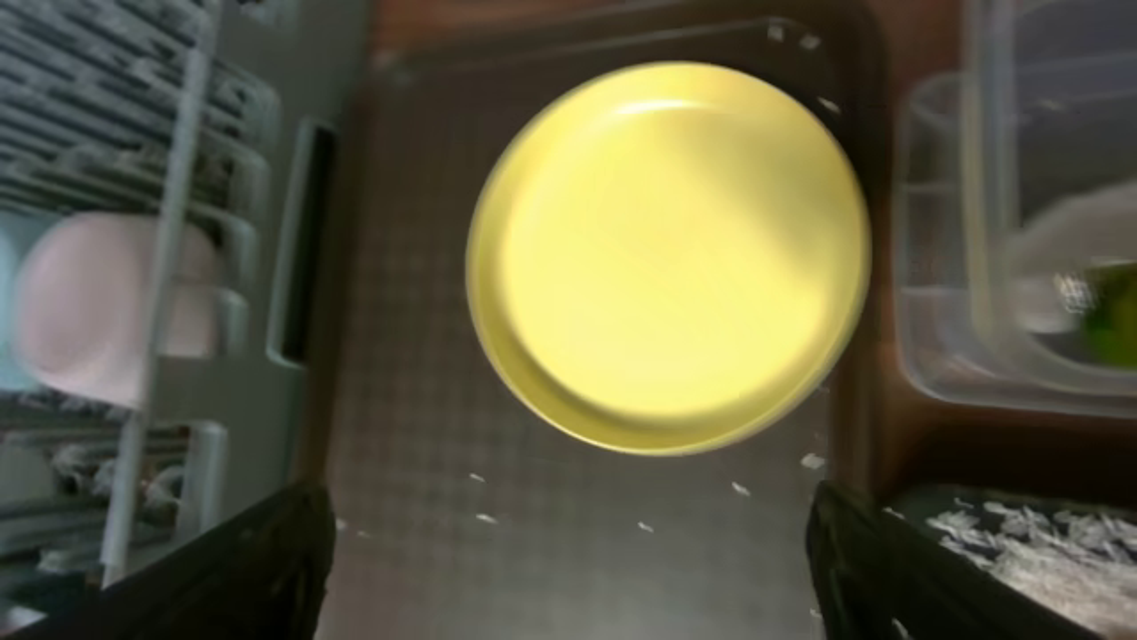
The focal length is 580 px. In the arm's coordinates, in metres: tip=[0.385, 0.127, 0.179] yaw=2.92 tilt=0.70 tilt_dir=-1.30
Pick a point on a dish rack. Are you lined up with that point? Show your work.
Dish rack: at (219, 114)
Going straight down, the gripper lands at: (714, 458)
Gap right in the image ≈ -0.237 m
Gap up in the image ≈ 0.174 m
Image right, in the arm's axes = (cos(yaw), sin(yaw)) = (cos(2.92), sin(2.92)) = (-0.976, 0.220)
Image up, in the arm's axes = (-sin(yaw), cos(yaw)) = (-0.220, -0.976)
Move = gap right · image right + gap up · image up = -0.237 · (-0.976, 0.220) + 0.174 · (-0.220, -0.976) = (0.193, -0.222) m
New position = tip + move = (0.385, 0.127) + (0.193, -0.222) = (0.578, -0.095) m
Length of the move = √(0.193² + (-0.222)²) = 0.294 m
Lined up (within 0.02 m)? 0.294 ≥ 0.02, so no
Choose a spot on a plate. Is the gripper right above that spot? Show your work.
Plate: at (668, 249)
Going straight down, the gripper lands at: (714, 458)
Gap right in the image ≈ -0.018 m
Gap up in the image ≈ 0.099 m
Image right, in the arm's axes = (cos(yaw), sin(yaw)) = (cos(2.92), sin(2.92)) = (-0.976, 0.220)
Image up, in the arm's axes = (-sin(yaw), cos(yaw)) = (-0.220, -0.976)
Move = gap right · image right + gap up · image up = -0.018 · (-0.976, 0.220) + 0.099 · (-0.220, -0.976) = (-0.004, -0.101) m
New position = tip + move = (0.385, 0.127) + (-0.004, -0.101) = (0.381, 0.026) m
Length of the move = √((-0.004)² + (-0.101)²) = 0.101 m
Lined up (within 0.02 m)? 0.101 ≥ 0.02, so no
